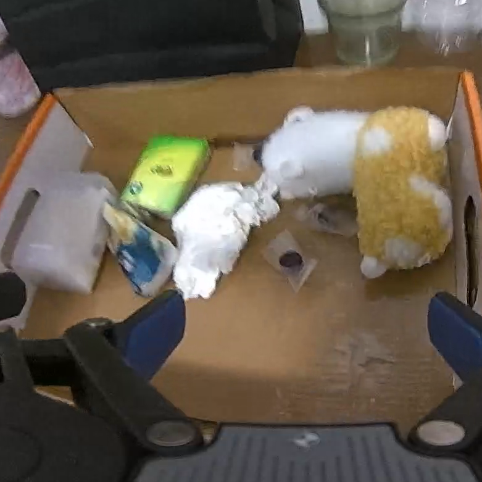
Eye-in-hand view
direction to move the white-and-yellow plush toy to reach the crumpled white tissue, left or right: left
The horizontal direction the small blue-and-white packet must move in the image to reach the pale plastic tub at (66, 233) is left.
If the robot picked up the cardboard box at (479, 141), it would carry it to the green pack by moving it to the left in the frame.
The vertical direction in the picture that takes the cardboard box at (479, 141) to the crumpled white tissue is down.
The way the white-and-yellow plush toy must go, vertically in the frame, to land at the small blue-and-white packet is down.
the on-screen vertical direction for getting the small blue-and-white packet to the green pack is up
